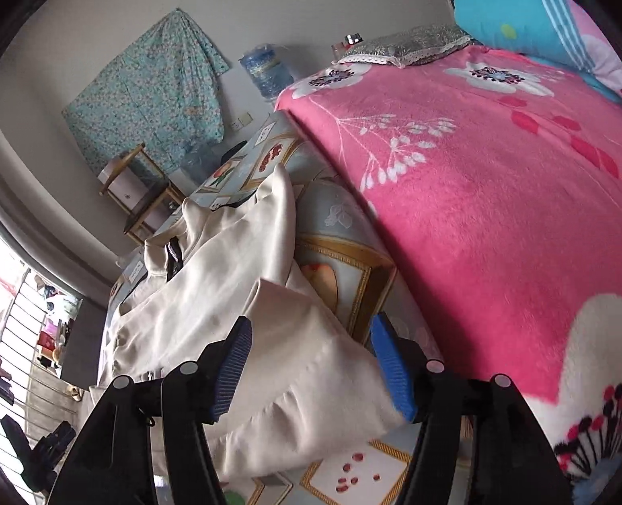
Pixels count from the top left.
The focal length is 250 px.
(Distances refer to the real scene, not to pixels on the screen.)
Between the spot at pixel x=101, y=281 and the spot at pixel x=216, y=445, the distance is 1.90 meters.
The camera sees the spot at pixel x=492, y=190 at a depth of 0.16 meters.
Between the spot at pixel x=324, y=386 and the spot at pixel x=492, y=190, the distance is 0.20 meters.
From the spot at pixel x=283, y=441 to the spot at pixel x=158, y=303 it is 0.30 meters.
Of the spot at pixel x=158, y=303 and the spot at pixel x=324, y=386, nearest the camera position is the spot at pixel x=324, y=386.
